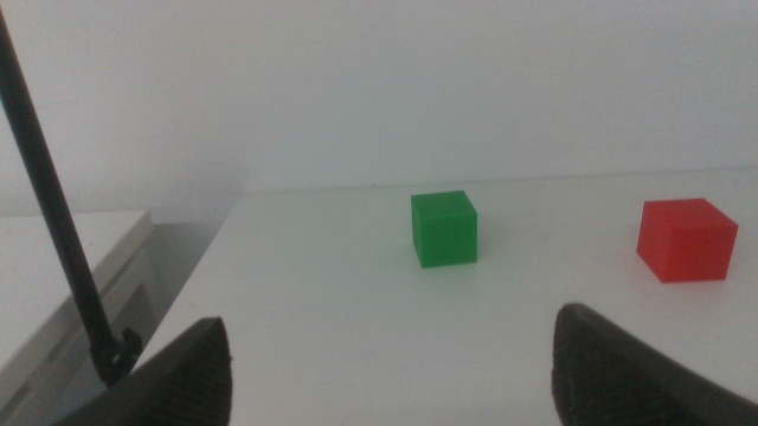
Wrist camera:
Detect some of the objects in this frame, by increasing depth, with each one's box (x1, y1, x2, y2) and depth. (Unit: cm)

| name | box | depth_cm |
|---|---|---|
| red cube | [637, 199, 738, 283] | 41.3 |
| white cabinet | [0, 211, 156, 425] | 44.7 |
| green cube | [411, 191, 477, 269] | 46.0 |
| black pole | [0, 11, 141, 386] | 48.2 |

